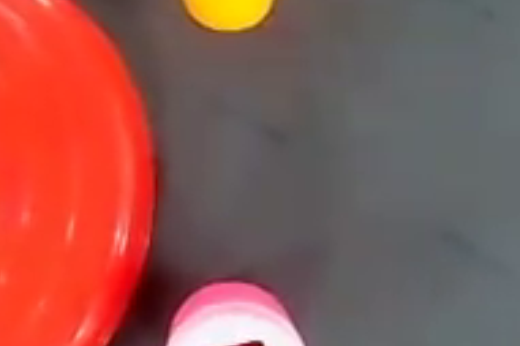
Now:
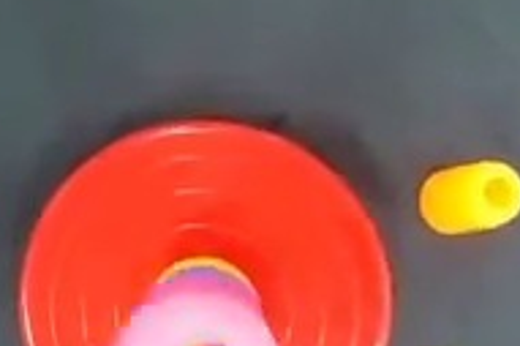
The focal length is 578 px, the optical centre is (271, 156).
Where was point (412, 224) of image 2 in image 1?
[177, 24]
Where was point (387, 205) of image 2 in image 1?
[142, 8]
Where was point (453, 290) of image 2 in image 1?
[251, 104]
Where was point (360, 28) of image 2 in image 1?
out of view
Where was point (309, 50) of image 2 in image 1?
out of view
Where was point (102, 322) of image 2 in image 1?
out of view
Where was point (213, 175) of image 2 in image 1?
out of view
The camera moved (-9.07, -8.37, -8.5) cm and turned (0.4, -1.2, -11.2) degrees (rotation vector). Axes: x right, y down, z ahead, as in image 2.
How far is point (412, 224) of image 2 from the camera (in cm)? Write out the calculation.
Same point in image 1: (177, 24)
Lens distortion: small
Corrected for the turn = (177, 24) rotated by (-0.4, 1.2, 11.2) degrees = (216, 14)
Disparity in y = 14 - 224 = -210 px
Pixels from centre = 14 - 156 = -142 px
Depth = (focal length * move down - pixels from centre * move ahead) / disparity = (578 * (-8.37) - (-142) * (-8.5)) / (-210) = (-4837.86 - 1207) / (-210) = -6044.86 / (-210) = 28.8 cm
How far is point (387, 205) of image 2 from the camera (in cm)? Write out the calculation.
Same point in image 1: (142, 8)
Lens distortion: too large to triangulate
Depth by eye ~ 27.8 cm
